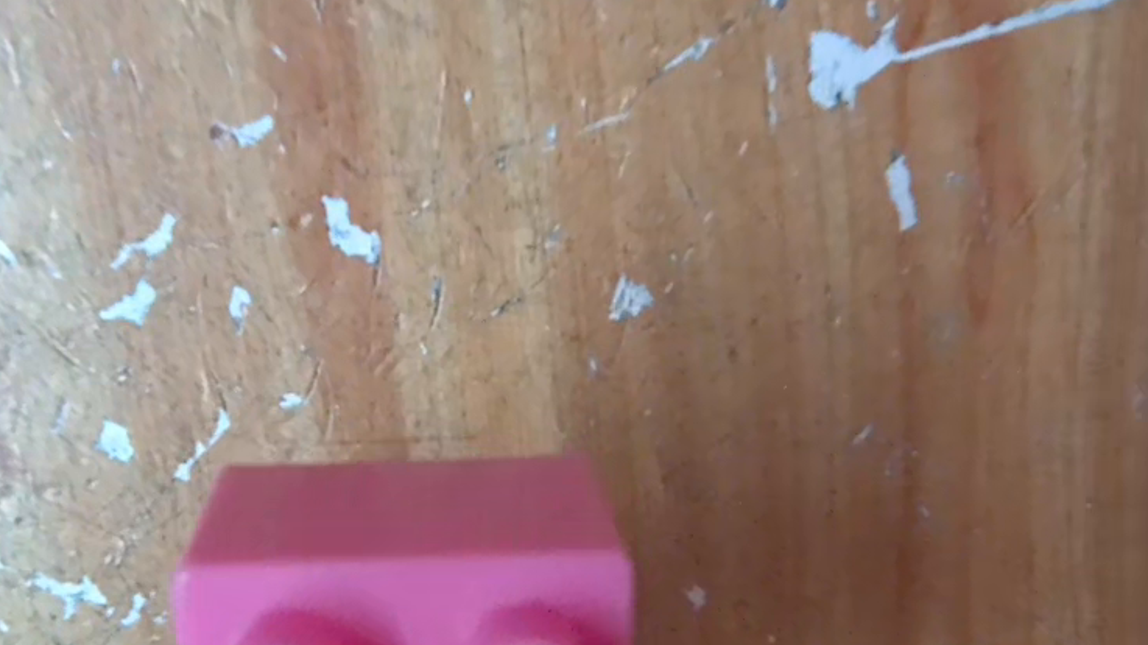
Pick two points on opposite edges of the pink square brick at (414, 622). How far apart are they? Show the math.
Actual span ≈ 3.2 cm
Edge pixels: (175, 629), (631, 616)
Span in pixels = √((631 − 175)² + (629 − 616)²) = 456 px
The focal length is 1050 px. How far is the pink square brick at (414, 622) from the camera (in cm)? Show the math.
Distance from the camera = focal length × actual span ÷ span in pixels = 1050 × 3.2 ÷ 456 = 7.4 cm
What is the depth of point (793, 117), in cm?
15.5
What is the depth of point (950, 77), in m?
0.154
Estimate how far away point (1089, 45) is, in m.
0.153
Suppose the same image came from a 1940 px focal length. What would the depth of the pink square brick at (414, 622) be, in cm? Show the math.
Distance from the camera = focal length × actual span ÷ span in pixels = 1940 × 3.2 ÷ 456 = 13.6 cm
